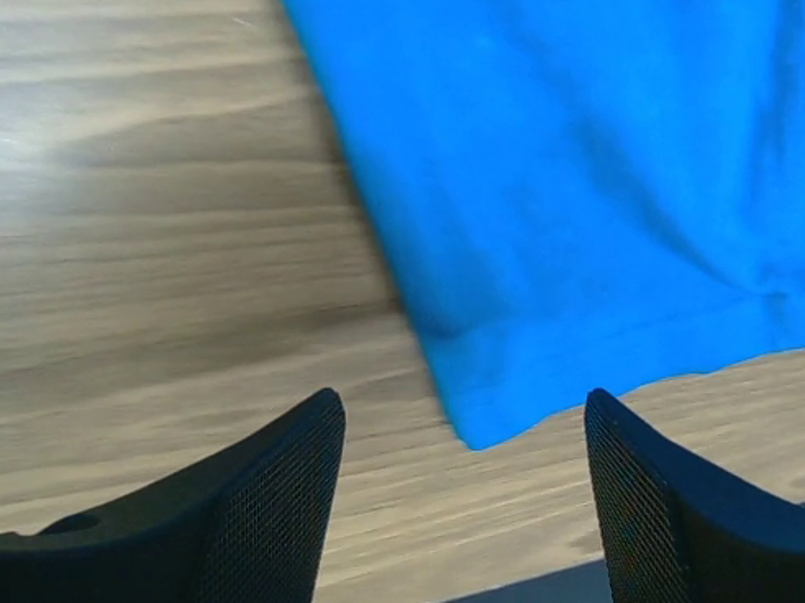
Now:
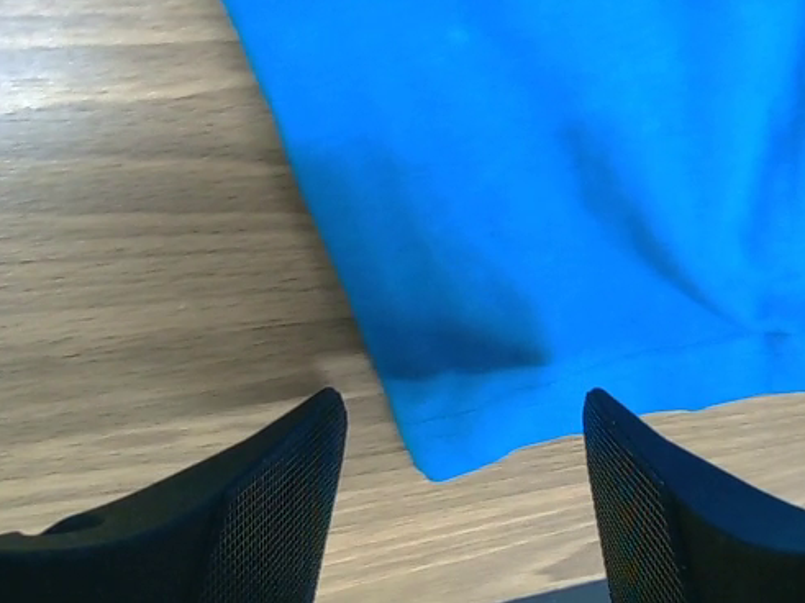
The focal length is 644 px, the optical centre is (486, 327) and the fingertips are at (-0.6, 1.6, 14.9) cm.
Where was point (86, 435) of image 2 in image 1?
[170, 416]
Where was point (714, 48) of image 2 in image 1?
[702, 41]
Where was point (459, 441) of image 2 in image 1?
[495, 409]
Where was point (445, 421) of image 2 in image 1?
[482, 391]
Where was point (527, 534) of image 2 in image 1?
[560, 505]
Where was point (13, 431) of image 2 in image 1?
[111, 414]
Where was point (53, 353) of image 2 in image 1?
[144, 340]
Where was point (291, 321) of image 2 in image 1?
[346, 304]
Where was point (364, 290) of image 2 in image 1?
[410, 272]
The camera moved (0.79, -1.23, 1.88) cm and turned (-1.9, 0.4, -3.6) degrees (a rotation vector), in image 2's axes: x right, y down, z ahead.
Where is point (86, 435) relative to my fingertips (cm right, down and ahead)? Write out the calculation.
In image 1: (170, 416)
Lens distortion: small
With the camera's turn undone = (170, 416) rotated by (1.9, -0.4, 3.6) degrees = (161, 374)
Disparity in x = 161 - 86 = 75 px
Pixels from centre = 161 - 486 = -325 px
Depth = (focal length × move right - pixels from centre × move ahead) / disparity = (644 × 0.79 - (-325) × 1.88) / 75 = (508.76 - (-611)) / 75 = 1119.76 / 75 = 14.9 cm
Right of the camera = (x - centre x) × depth / focal length = (86 - 486) × 14.9 / 644 = -9.3 cm
Down from the camera = (y - centre y) × depth / focal length = (435 - 327) × 14.9 / 644 = 2.5 cm
From the fingertips = (right, down, depth) - fingertips = (-9.3, 2.5, 14.9) - (-0.6, 1.6, 14.9) = (-8.7, 0.9, 0.0) cm
Is that point where the fingertips would close? no
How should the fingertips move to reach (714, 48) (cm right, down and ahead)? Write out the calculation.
In image 1: (702, 41)
Lens distortion: small
With the camera's turn undone = (702, 41) rotated by (1.9, -0.4, 3.6) degrees = (719, 30)
Disparity in y = 30 - 48 = -18 px
Pixels from centre = 30 - 327 = -297 px
Depth = (focal length × move down - pixels from centre × move ahead) / disparity = (644 × (-1.23) - (-297) × 1.88) / (-18) = (-792.12 - (-558.36)) / (-18) = -233.76 / (-18) = 13.0 cm
Right of the camera = (x - centre x) × depth / focal length = (714 - 486) × 13.0 / 644 = 4.6 cm
Down from the camera = (y - centre y) × depth / focal length = (48 - 327) × 13.0 / 644 = -5.6 cm
From the fingertips = (right, down, depth) - fingertips = (4.6, -5.6, 13.0) - (-0.6, 1.6, 14.9) = (5.2, -7.2, -1.9) cm
Is that point where the fingertips would close? no
